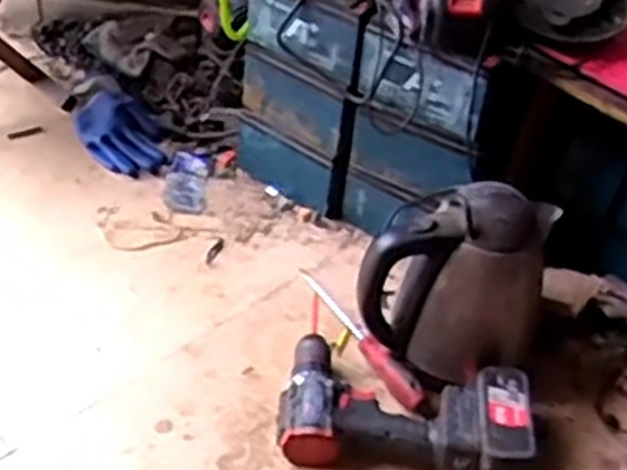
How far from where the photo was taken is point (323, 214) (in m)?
1.20

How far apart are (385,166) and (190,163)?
294mm

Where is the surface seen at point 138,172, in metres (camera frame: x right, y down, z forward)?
(-0.231, -0.083, 1.236)

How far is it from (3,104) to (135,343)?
20.12 inches

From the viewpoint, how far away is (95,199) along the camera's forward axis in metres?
1.19

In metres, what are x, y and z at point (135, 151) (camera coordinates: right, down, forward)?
(-0.240, -0.113, 1.256)

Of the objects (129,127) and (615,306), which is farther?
(129,127)

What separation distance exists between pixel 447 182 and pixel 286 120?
0.756 ft

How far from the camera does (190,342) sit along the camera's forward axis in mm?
1046

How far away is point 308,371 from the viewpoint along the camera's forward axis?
964 mm

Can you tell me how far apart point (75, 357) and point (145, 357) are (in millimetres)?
75

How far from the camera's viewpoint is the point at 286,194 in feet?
4.03

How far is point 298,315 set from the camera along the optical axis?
1.08 meters

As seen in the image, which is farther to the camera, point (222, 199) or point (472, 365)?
point (222, 199)

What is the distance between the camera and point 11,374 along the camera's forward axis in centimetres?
100.0

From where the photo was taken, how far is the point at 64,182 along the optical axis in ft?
3.99

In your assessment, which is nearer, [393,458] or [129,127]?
[393,458]

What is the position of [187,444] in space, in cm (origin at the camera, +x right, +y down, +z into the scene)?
(-12.7, 21.1, 95.1)

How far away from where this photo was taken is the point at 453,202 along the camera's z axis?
92.6 centimetres

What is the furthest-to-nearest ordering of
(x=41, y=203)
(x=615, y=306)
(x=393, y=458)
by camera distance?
(x=41, y=203) → (x=615, y=306) → (x=393, y=458)

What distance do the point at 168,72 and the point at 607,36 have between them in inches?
24.10

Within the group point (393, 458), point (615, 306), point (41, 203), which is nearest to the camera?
point (393, 458)

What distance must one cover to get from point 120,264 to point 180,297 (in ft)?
0.28
